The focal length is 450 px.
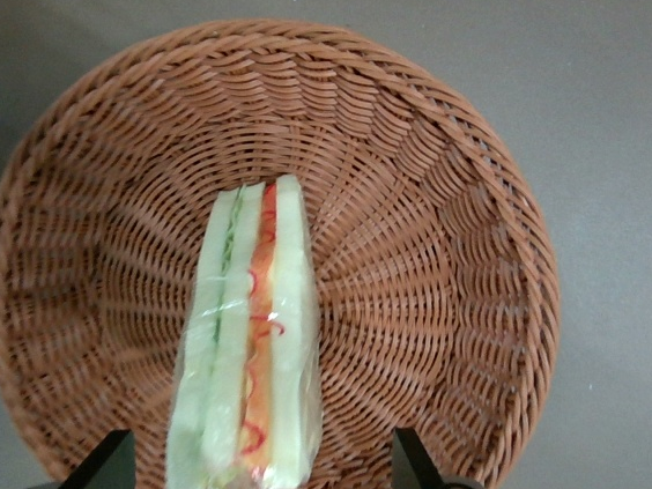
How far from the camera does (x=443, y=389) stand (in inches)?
10.17

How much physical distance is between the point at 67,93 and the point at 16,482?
263mm

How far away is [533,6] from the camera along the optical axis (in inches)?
9.83

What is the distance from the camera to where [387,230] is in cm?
25.3

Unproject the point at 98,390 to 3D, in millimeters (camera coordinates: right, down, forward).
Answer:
(-130, 83, 252)

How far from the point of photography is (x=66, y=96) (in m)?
0.210

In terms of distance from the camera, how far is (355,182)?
0.823 feet

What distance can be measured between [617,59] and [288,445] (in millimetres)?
265

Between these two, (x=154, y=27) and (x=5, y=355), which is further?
(x=154, y=27)

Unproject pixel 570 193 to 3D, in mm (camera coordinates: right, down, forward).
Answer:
(142, -29, 259)

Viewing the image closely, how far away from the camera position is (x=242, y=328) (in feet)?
0.624

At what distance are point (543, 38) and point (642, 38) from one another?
0.172 ft

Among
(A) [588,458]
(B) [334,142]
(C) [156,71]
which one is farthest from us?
(A) [588,458]

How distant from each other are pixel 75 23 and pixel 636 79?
1.056ft

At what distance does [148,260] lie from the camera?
0.860ft

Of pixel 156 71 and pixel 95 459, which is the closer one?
pixel 95 459

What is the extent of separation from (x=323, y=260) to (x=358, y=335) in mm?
49

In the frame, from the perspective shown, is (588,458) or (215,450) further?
(588,458)

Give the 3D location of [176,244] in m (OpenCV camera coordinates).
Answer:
(-0.087, 0.000, 0.261)

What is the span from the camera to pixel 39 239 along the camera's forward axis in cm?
23.2

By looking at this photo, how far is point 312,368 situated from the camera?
202 millimetres

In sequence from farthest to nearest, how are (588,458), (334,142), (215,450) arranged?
(588,458) → (334,142) → (215,450)

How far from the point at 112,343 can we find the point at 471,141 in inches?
8.92
